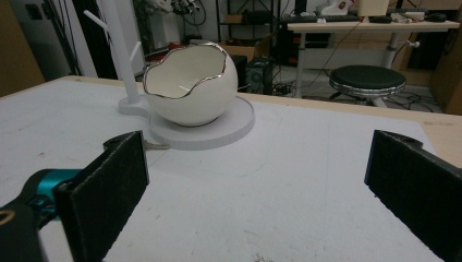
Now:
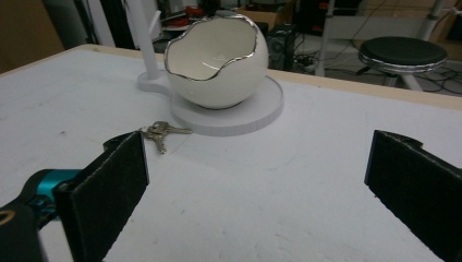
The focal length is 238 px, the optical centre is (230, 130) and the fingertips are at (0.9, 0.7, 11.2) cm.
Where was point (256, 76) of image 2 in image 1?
[227, 95]
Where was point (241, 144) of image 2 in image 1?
[215, 156]
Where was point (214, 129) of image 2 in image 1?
[190, 143]
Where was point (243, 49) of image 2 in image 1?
[214, 72]
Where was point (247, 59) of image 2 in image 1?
[217, 79]
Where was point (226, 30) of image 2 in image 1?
[199, 56]
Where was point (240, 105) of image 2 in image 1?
[214, 122]
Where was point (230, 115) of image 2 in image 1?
[205, 130]
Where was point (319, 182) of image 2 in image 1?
[286, 185]
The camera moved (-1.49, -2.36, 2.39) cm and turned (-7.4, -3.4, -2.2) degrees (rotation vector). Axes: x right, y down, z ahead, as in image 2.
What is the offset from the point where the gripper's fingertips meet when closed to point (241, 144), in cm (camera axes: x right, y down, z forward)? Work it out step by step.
Match in image 1: (215, 156)
Lens distortion: small
With the camera's turn undone = (215, 156) rotated by (7.4, 3.4, 2.2) degrees = (229, 125)
Parallax in y = 125 − 144 = -19 px
Pixels from centre = 125 − 130 = -5 px
Depth = (focal length × move down − pixels from centre × move ahead) ÷ parallax = (238 × (-2.36) − (-5) × 2.39) ÷ (-19) = (-561.68 − (-11.95)) ÷ (-19) = -549.73 ÷ (-19) = 28.9 cm
Right of the camera = (x − centre x) × depth ÷ focal length = (241 − 230) × 28.9 ÷ 238 = 1.3 cm
Down from the camera = (y − centre y) × depth ÷ focal length = (144 − 130) × 28.9 ÷ 238 = 1.7 cm
From the fingertips = (right, down, depth) − fingertips = (1.3, 1.7, 28.9) − (0.9, 0.7, 11.2) = (0.4, 1.0, 17.7) cm
Between the fingers? no
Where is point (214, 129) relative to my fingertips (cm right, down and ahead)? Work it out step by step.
Match in image 1: (190, 143)
Lens distortion: small
With the camera's turn undone = (190, 143) rotated by (7.4, 3.4, 2.2) degrees = (204, 111)
Parallax in y = 111 − 129 = -18 px
Pixels from centre = 111 − 130 = -19 px
Depth = (focal length × move down − pixels from centre × move ahead) ÷ parallax = (238 × (-2.36) − (-19) × 2.39) ÷ (-18) = (-561.68 − (-45.41)) ÷ (-18) = -516.27 ÷ (-18) = 28.7 cm
Right of the camera = (x − centre x) × depth ÷ focal length = (214 − 230) × 28.7 ÷ 238 = -1.9 cm
Down from the camera = (y − centre y) × depth ÷ focal length = (129 − 130) × 28.7 ÷ 238 = -0.1 cm
From the fingertips = (right, down, depth) − fingertips = (-1.9, -0.1, 28.7) − (0.9, 0.7, 11.2) = (-2.8, -0.8, 17.5) cm
Between the fingers? no
